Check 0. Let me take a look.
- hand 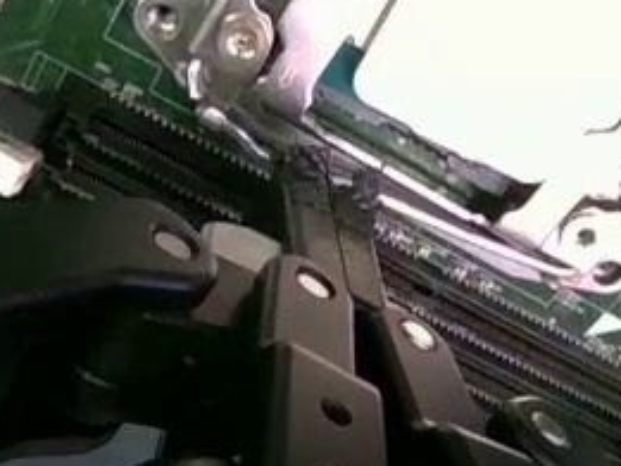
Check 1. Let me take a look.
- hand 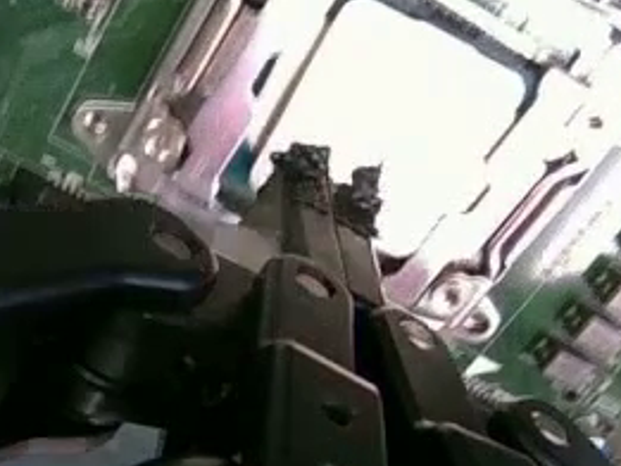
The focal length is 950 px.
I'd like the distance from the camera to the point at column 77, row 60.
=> 18.0 cm
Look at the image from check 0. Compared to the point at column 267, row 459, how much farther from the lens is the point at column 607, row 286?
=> 10.0 cm
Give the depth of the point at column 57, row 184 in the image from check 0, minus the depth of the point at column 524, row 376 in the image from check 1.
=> -6.4 cm
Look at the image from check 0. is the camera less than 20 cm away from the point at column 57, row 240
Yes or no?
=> Yes
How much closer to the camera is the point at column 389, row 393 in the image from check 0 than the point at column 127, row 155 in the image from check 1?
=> 7.4 cm
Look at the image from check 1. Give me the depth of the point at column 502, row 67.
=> 17.8 cm
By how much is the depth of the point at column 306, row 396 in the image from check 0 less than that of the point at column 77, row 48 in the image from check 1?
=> 8.8 cm
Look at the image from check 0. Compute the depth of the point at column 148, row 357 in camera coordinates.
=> 10.5 cm
